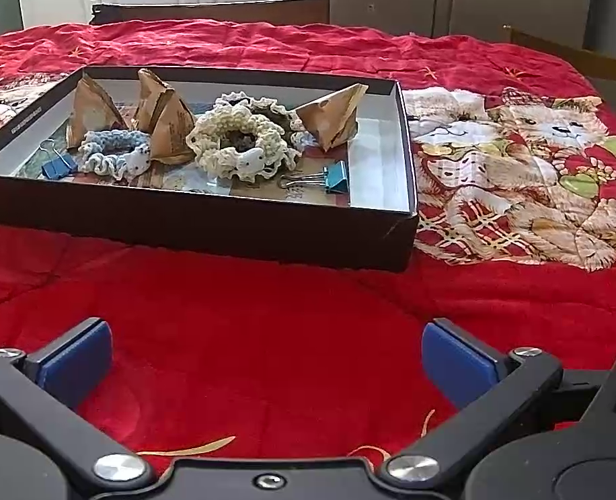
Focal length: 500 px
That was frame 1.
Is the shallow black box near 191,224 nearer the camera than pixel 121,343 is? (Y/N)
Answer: N
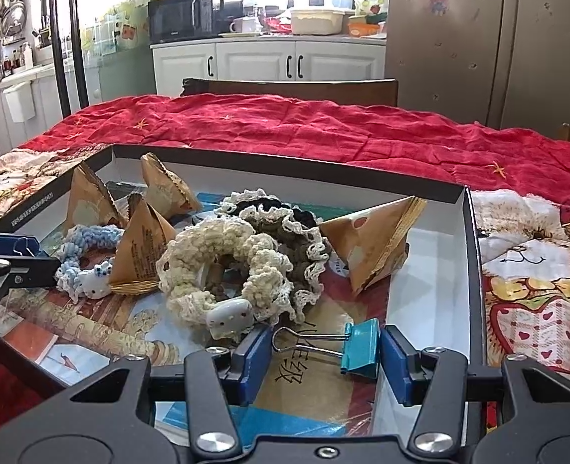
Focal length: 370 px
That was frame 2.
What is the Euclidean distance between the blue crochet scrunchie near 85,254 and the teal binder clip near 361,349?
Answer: It's about 7.5 inches.
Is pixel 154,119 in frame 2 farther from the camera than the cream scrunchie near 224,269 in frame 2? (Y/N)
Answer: Y
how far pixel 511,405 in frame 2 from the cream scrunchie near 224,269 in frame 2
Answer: Roughly 6.2 inches.
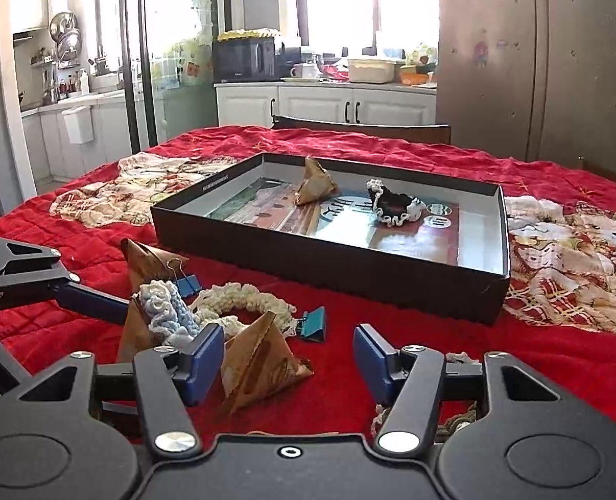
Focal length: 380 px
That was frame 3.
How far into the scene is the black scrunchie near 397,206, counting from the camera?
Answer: About 15.2 inches from the camera.
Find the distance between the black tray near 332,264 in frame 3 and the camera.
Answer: It's 11.2 inches away.
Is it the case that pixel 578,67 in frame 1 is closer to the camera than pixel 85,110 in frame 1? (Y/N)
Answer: N
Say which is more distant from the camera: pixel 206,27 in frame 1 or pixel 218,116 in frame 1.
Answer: Probably pixel 206,27 in frame 1.
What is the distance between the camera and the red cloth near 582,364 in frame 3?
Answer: Estimated at 7.9 inches.
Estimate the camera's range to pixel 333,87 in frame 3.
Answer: Roughly 74.2 inches.
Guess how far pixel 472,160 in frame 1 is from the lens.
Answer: Pixel 472,160 in frame 1 sits about 15.0 inches away.
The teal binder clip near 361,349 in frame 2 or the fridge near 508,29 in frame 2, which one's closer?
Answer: The teal binder clip is in front.
